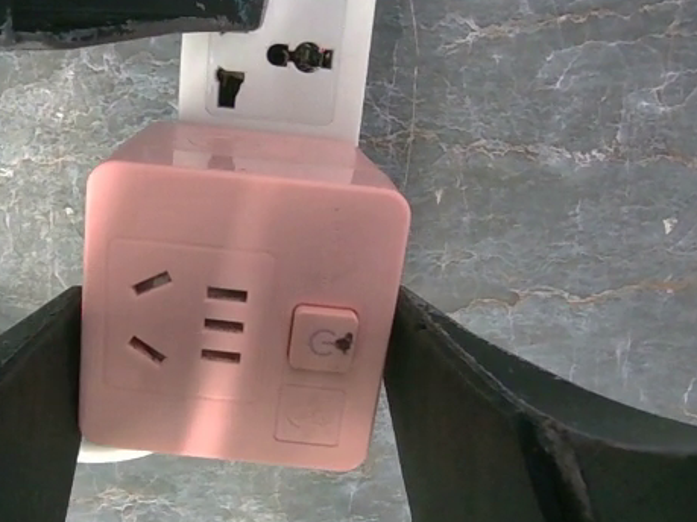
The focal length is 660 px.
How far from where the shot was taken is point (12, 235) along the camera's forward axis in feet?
0.67

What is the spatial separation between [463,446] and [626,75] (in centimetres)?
15.1

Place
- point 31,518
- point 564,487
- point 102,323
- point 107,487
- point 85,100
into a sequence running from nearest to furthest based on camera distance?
point 564,487
point 31,518
point 102,323
point 85,100
point 107,487

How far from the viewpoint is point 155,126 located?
0.517ft

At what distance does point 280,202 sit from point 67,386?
5.3 centimetres

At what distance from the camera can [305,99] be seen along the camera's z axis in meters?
0.17

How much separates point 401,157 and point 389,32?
0.124ft

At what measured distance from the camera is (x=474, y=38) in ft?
0.65

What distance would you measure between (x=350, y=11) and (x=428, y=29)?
40mm

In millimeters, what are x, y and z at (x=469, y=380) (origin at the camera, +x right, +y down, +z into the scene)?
(16, 16, 96)

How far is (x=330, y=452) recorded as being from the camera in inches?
5.24

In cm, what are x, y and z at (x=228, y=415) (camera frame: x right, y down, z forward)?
(-2.4, 3.0, 12.7)

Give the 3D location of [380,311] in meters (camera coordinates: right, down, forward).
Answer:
(0.005, 0.009, 0.124)

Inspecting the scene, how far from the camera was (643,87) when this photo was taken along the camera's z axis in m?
0.21

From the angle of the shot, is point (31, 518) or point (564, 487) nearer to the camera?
point (564, 487)

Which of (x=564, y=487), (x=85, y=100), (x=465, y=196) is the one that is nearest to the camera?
(x=564, y=487)

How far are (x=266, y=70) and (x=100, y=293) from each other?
7.8 centimetres

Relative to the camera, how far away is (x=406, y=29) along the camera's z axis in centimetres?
19.6

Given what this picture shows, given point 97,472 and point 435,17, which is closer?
point 435,17

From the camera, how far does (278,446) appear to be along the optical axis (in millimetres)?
131

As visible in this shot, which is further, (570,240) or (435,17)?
(570,240)

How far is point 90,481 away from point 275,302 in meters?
0.16

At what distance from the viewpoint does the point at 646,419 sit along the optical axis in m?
0.08
